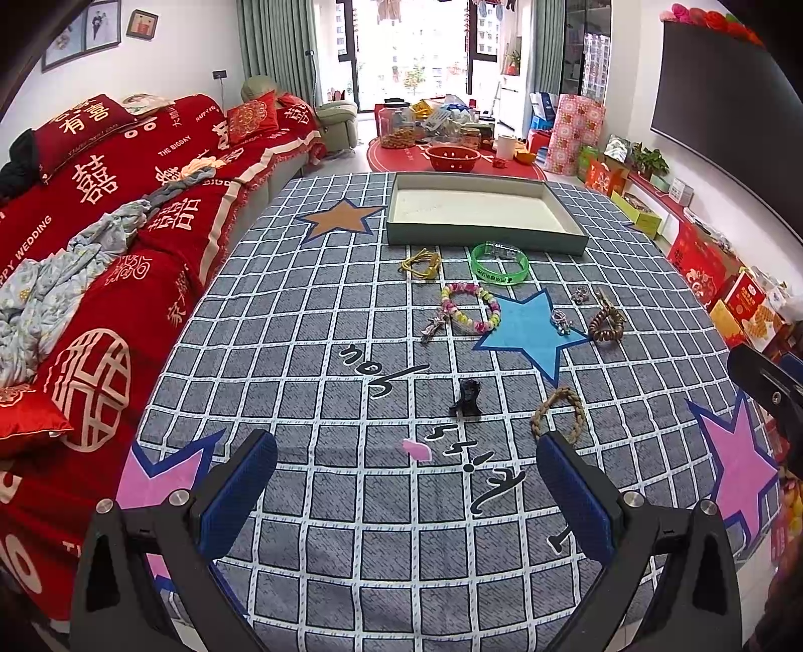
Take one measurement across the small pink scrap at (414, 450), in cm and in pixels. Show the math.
Actual span ≈ 2.4 cm
Edges: (401, 446), (432, 456)
Span in pixels = sqrt((432 - 401)^2 + (456 - 446)^2) = 33 px
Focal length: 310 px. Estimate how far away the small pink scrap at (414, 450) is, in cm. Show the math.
Distance = focal length * actual span / span in pixels = 310 * 2.4 / 33 = 22.5 cm
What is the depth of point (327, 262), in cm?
38.1
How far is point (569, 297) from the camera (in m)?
0.33
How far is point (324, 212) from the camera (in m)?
0.48
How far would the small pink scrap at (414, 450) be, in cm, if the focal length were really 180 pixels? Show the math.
Distance = focal length * actual span / span in pixels = 180 * 2.4 / 33 = 13.1 cm
